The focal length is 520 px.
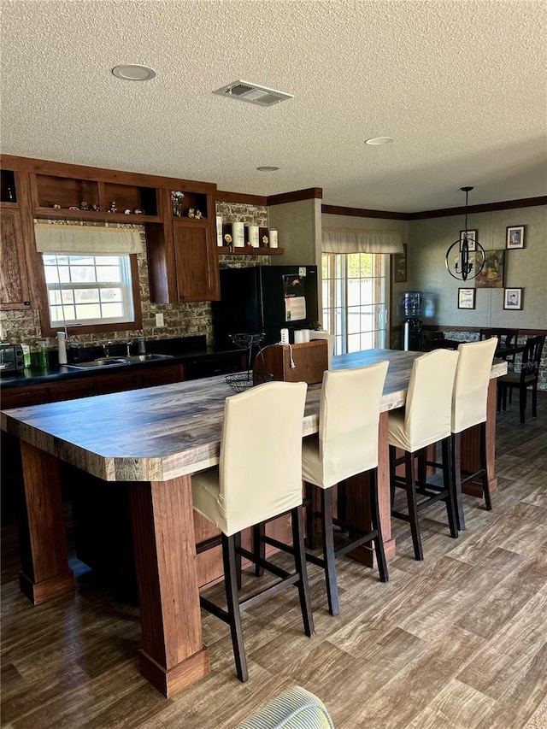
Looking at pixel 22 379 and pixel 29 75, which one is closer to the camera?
pixel 29 75

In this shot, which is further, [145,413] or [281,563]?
[281,563]

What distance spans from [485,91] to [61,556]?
326cm

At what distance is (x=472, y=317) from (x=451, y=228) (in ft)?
4.24

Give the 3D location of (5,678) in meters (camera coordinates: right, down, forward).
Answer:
(-1.08, 1.26, 2.11)

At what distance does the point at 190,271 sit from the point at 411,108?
8.52 feet

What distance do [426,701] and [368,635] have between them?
15.9 inches

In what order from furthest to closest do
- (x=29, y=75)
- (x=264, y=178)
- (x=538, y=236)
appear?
(x=538, y=236) → (x=264, y=178) → (x=29, y=75)

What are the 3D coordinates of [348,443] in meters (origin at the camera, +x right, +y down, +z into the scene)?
(0.35, 0.37, 2.42)

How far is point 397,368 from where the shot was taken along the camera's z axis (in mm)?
3451

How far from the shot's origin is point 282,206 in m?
5.73

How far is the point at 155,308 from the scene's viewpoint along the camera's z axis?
16.7ft

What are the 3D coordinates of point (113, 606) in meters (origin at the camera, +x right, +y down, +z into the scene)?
(-0.78, 1.18, 2.56)

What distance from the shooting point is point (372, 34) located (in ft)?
6.86

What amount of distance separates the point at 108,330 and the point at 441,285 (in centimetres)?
494

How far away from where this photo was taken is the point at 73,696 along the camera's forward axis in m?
2.00

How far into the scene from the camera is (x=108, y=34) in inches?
78.9

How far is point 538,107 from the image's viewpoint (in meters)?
3.04

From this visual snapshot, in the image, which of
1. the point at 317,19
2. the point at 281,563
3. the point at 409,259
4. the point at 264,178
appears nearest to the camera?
the point at 317,19

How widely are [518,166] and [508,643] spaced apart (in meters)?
3.97

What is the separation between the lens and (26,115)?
2.88 meters

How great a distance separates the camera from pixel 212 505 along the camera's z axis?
2.06 meters

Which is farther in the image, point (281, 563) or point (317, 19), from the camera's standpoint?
point (281, 563)
